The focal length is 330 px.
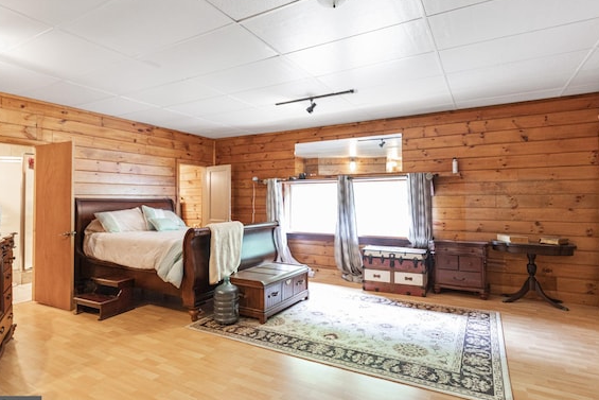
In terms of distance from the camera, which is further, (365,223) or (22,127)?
(365,223)

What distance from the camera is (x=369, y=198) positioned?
540 cm

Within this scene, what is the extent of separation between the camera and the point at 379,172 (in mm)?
5157

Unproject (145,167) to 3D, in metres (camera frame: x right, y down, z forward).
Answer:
(-2.49, -0.54, 5.37)

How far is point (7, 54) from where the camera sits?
9.21 feet

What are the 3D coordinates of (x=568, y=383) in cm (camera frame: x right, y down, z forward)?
(185, 126, 223)

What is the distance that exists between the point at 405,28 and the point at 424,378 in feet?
8.24

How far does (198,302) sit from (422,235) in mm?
3105

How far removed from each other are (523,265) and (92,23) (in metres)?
5.13

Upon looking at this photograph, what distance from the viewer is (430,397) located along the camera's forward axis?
2117 mm

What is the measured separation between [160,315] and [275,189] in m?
2.86

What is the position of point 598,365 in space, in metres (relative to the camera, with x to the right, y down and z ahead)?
(2.28, 1.26, 2.46)

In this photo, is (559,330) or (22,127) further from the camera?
(22,127)

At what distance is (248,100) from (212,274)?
2.14m

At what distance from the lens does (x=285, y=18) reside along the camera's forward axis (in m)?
2.20

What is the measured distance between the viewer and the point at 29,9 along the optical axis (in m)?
2.11

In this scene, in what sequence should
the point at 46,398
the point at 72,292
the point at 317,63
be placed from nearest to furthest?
the point at 46,398 → the point at 317,63 → the point at 72,292

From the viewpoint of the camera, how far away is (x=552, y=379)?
7.49 feet

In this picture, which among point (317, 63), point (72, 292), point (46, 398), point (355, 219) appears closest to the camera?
point (46, 398)

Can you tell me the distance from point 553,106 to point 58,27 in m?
5.11

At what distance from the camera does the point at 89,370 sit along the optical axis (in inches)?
99.0

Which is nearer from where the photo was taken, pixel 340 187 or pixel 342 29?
pixel 342 29

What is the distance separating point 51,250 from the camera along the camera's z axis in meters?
3.99
